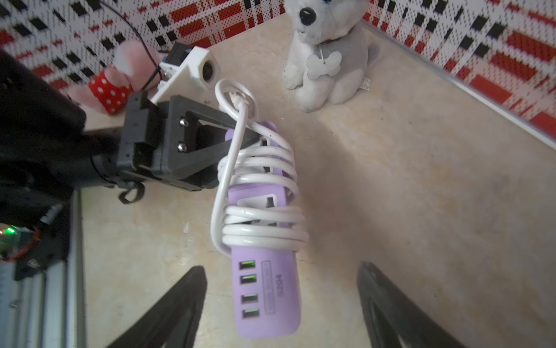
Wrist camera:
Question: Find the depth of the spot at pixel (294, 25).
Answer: 10in.

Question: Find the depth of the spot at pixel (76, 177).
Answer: 8in.

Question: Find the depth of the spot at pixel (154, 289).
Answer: 11in.

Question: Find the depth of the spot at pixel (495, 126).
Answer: 13in.

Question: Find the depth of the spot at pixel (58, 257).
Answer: 12in.

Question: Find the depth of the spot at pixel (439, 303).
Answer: 9in.

